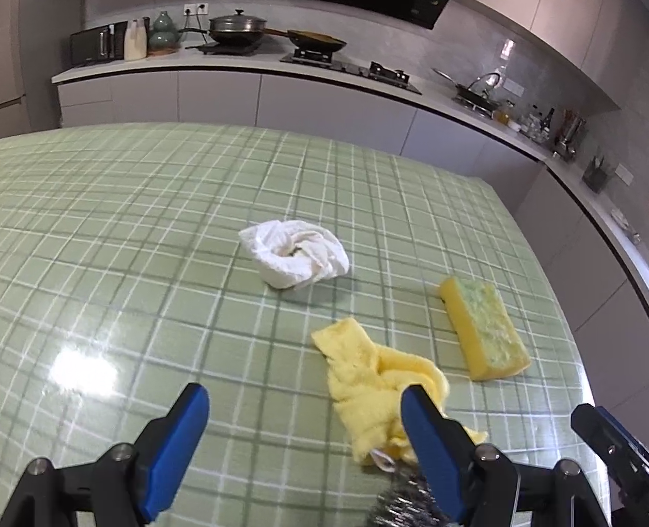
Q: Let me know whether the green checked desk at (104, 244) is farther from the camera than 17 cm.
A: Yes.
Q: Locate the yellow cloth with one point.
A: (375, 388)
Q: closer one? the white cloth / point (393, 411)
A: It looks like point (393, 411) is nearer.
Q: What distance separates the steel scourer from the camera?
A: The depth is 11.9 cm.
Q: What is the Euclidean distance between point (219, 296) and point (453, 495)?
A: Just about 21.9 cm.
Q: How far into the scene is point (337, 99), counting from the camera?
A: 139.9 cm, roughly.
